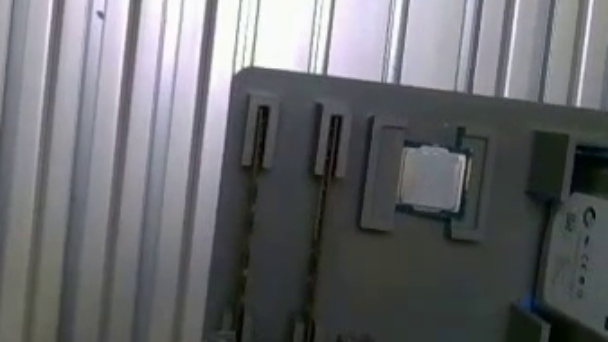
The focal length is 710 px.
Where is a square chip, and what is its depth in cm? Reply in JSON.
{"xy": [434, 177], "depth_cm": 36.4}
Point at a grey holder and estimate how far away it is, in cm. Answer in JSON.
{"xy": [416, 290], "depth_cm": 37.5}
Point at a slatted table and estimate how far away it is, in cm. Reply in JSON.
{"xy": [22, 146], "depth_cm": 37.4}
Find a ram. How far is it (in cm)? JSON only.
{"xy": [312, 254], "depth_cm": 36.9}
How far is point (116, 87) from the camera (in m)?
0.37
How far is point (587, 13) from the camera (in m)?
0.38
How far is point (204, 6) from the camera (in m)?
0.37
